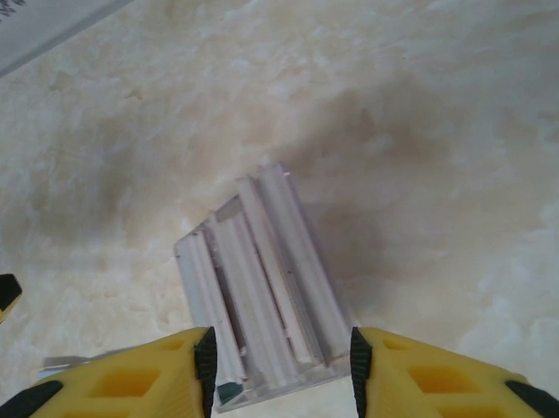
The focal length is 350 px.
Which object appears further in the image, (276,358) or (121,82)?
(121,82)

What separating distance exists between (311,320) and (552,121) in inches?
6.22

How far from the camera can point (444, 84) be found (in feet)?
0.671

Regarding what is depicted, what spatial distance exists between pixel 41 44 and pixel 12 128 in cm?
12.0

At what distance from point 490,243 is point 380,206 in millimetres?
61

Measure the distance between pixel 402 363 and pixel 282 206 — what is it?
0.093 metres

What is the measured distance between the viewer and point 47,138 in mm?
423

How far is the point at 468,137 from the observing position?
194 millimetres

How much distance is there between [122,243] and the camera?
32.4 centimetres

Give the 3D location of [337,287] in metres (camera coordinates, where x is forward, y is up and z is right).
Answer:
(0.217, -0.048, 0.036)

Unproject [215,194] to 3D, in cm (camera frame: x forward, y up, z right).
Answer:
(27.7, 1.2, -5.0)

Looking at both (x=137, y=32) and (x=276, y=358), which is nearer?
(x=276, y=358)

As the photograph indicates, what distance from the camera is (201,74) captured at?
307 millimetres

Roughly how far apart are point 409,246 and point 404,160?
0.169 ft

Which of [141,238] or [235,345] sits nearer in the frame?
[235,345]

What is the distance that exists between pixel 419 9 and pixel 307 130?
0.102 metres

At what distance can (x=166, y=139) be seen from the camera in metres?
0.316

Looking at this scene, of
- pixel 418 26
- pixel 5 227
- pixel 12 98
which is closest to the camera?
pixel 418 26

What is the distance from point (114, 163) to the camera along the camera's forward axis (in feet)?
1.144

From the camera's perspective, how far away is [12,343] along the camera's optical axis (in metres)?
0.390

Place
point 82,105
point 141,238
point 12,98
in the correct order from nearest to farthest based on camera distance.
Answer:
point 141,238 → point 82,105 → point 12,98

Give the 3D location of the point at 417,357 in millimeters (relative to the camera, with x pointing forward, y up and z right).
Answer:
(71, -31, 28)

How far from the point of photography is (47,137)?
16.67 inches
